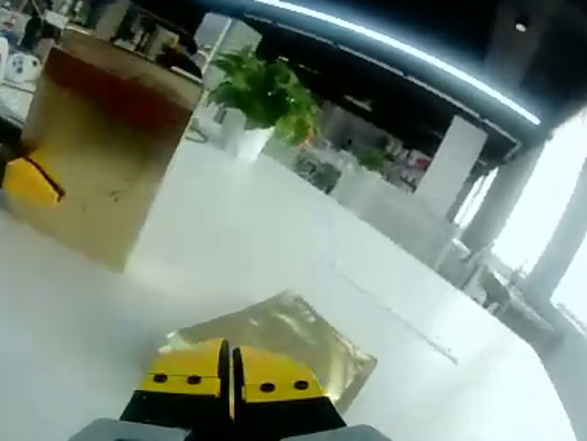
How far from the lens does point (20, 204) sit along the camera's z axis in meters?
0.209

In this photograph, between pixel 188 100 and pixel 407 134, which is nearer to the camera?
pixel 188 100

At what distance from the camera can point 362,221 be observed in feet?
3.720

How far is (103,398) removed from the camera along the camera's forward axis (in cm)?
14.5

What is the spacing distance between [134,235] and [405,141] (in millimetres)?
5734

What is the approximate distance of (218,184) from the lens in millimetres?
620

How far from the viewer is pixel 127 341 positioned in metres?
0.194

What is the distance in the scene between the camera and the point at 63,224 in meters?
0.221

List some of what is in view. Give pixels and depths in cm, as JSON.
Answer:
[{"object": "mask packet", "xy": [299, 330], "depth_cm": 27.7}]

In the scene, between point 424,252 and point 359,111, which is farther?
point 359,111

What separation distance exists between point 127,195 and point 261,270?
21.7cm

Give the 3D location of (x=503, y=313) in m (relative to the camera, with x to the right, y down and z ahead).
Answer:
(1.052, 0.481, 1.341)

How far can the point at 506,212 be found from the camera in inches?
148.50

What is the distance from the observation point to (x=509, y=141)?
434.4cm

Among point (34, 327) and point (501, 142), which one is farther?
point (501, 142)

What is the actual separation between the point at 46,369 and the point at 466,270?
2715 millimetres

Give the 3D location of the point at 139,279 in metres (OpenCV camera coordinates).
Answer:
(-0.130, 0.054, 0.258)

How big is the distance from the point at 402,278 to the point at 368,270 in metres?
0.144
